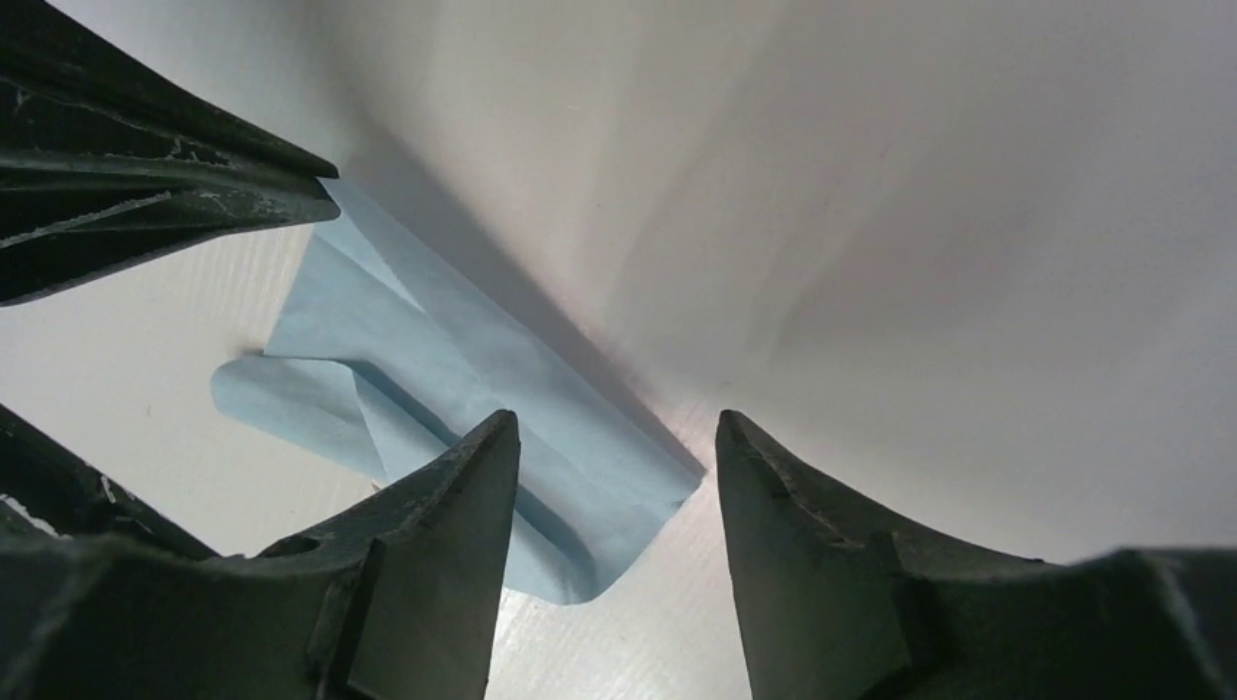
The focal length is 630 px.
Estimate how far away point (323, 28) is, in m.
0.17
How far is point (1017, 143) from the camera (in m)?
0.14
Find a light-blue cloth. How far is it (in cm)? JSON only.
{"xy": [397, 358], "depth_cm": 19.1}
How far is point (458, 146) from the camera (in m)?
0.17
